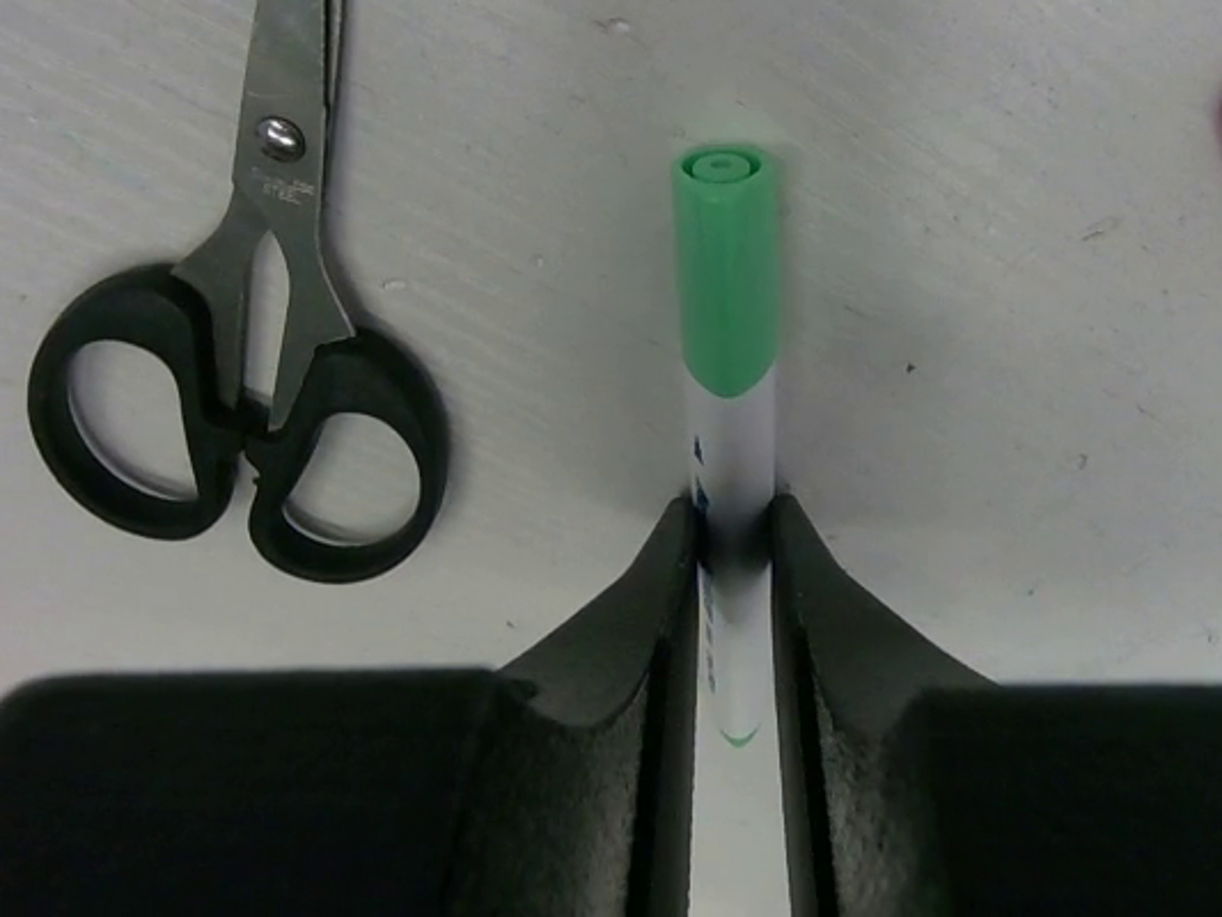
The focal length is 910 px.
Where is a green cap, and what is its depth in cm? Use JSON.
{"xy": [723, 182], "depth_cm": 10.4}
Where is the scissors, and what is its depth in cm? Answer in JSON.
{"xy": [184, 310], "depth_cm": 11.9}
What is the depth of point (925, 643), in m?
0.082
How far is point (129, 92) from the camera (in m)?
0.104
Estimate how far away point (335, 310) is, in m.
0.121
